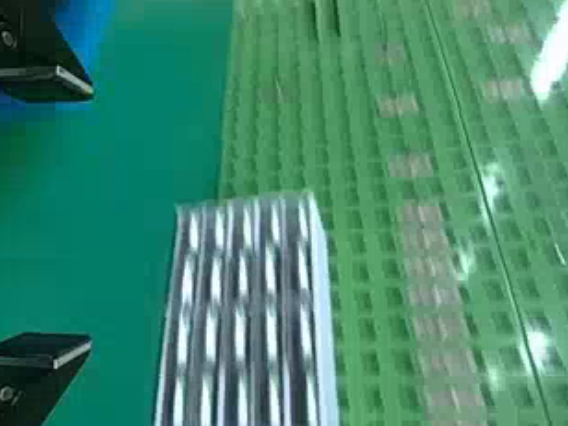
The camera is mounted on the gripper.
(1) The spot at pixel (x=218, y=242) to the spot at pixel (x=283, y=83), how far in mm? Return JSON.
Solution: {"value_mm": 507}
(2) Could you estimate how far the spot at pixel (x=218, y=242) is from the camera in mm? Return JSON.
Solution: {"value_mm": 586}
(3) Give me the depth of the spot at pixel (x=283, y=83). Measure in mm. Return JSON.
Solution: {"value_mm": 943}
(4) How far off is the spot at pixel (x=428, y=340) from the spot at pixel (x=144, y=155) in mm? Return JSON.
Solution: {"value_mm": 504}
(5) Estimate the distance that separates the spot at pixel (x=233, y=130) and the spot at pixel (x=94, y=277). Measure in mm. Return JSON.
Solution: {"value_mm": 549}
